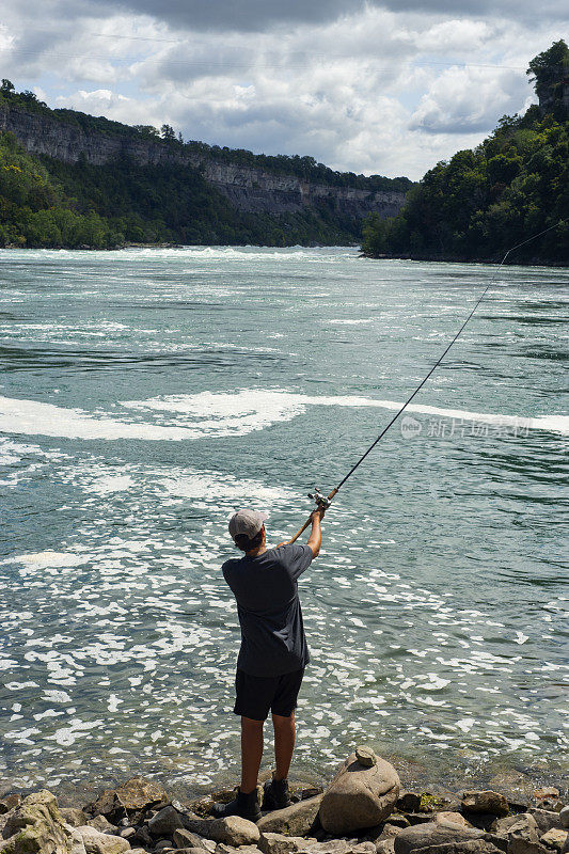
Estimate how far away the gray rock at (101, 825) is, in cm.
441.0
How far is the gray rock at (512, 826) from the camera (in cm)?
420.3
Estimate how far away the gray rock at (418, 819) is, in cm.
444.1
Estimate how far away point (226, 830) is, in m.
4.195
